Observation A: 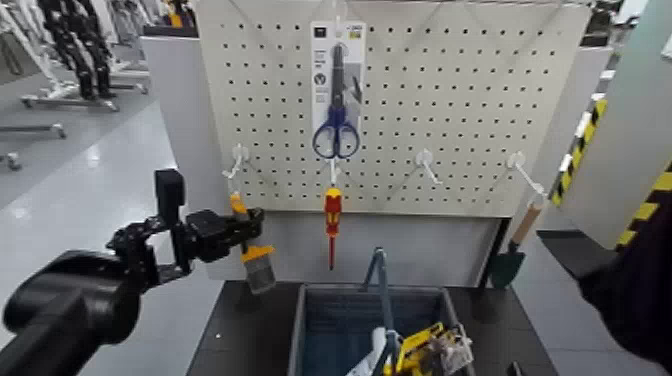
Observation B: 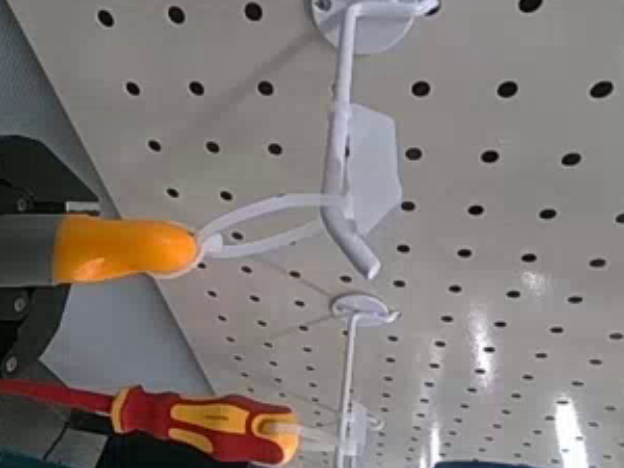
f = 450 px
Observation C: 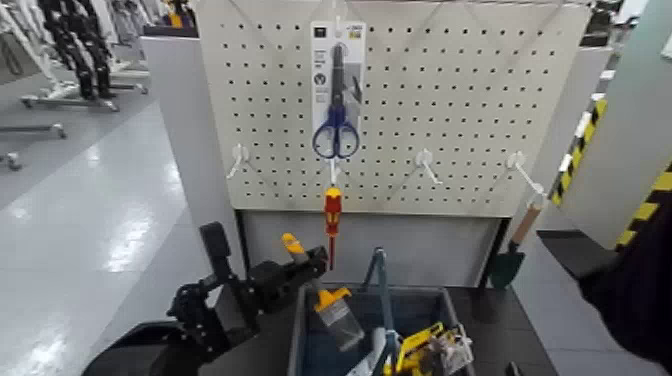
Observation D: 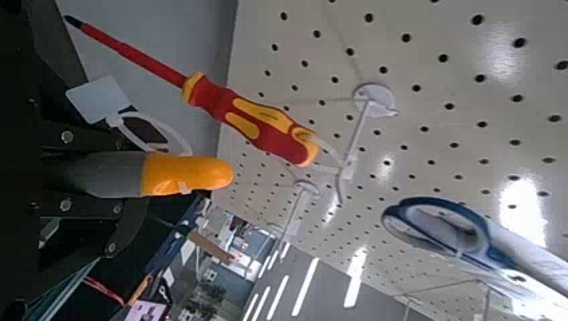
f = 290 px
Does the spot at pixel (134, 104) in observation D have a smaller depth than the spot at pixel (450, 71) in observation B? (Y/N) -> N
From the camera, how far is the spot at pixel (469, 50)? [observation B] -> ~6.0 inches
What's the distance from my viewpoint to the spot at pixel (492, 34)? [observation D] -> ~6.9 inches
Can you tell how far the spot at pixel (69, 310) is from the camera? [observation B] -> ~16.2 inches
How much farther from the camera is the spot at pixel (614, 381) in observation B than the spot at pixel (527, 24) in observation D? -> 4.7 inches
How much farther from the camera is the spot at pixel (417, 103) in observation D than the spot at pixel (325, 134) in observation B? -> 1.8 inches
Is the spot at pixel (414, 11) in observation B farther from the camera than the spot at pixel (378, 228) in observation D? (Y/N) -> N
